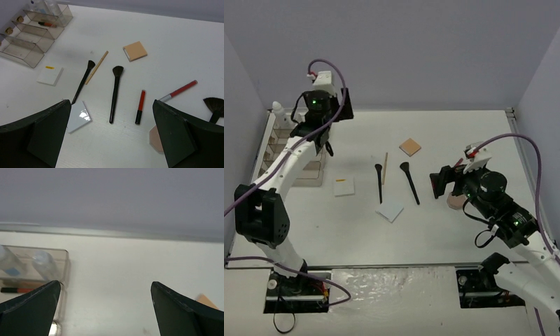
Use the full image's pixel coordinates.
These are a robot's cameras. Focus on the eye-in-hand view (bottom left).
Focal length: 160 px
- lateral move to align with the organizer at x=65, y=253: left 11.8 cm
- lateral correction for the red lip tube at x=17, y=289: left
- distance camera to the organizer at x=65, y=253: 43.2 cm
